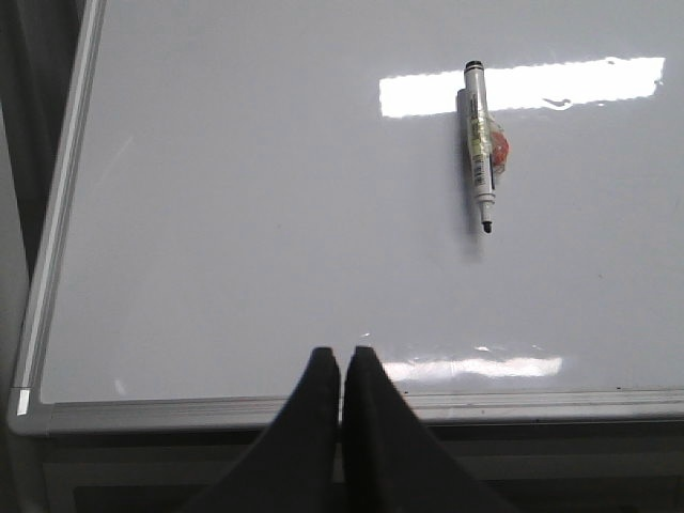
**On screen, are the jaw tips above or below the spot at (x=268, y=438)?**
The jaw tips appear above the spot at (x=268, y=438) in the image.

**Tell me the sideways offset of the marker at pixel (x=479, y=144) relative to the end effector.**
The lateral shift required before the jaws line up with the marker at pixel (x=479, y=144) is 4.0 in to the right.

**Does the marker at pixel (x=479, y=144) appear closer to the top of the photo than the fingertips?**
Yes.

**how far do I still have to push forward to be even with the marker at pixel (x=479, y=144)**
Measured along the approach axis, the fingertips are short of the marker at pixel (x=479, y=144) by 10.8 in.

